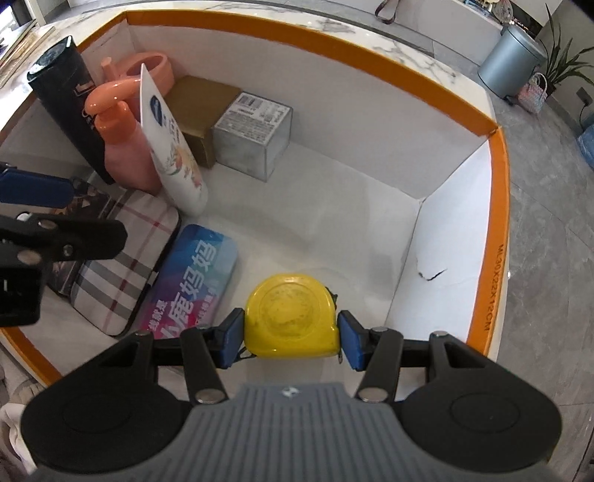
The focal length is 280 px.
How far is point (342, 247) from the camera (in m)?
0.210
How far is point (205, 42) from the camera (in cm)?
15.2
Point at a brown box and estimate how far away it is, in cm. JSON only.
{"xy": [201, 111], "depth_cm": 18.1}
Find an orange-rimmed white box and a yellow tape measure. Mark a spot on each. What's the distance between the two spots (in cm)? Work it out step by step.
Orange-rimmed white box: at (498, 156), depth ≈ 12.1 cm
Yellow tape measure: at (291, 317), depth ≈ 13.4 cm
Offset in the image plane ≈ 14.7 cm
Depth offset = 13.4 - 12.1 = 1.3 cm
Straight-line distance = sqrt(offset in the image plane^2 + depth offset^2) = sqrt(14.7^2 + 1.3^2) = 14.8 cm
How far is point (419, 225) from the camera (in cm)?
21.0
